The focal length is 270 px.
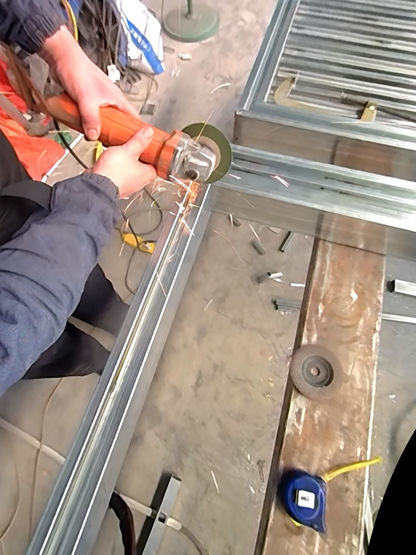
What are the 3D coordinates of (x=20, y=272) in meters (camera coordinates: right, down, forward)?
(-0.197, -0.005, 0.284)

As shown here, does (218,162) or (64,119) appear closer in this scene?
(64,119)

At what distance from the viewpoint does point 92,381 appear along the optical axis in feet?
4.122

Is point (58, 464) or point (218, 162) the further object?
point (58, 464)

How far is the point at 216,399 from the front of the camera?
3.687 ft

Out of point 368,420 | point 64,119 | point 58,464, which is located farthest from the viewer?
point 58,464

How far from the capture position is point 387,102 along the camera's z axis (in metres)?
0.675

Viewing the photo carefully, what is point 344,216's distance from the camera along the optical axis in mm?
531

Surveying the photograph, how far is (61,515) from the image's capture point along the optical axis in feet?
1.222

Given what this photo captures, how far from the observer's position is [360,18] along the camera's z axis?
829 mm

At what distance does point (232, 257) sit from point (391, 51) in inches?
34.78

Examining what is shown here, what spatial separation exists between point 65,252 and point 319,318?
475mm

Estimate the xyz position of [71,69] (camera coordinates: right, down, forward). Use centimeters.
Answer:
(-19.6, -29.8, 38.8)

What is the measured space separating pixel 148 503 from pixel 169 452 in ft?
0.551

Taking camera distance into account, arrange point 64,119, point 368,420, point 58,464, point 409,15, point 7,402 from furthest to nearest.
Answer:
1. point 7,402
2. point 58,464
3. point 409,15
4. point 368,420
5. point 64,119

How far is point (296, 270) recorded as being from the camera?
1341mm

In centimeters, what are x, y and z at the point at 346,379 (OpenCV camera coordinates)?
(26.2, 19.3, 51.3)

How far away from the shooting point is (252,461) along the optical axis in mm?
1045

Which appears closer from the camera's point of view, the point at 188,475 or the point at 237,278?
the point at 188,475

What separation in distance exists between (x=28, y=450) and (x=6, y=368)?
3.720ft

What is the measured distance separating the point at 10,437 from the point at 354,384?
1.268 meters

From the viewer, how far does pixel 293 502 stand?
0.425m

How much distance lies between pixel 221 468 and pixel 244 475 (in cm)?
8.8
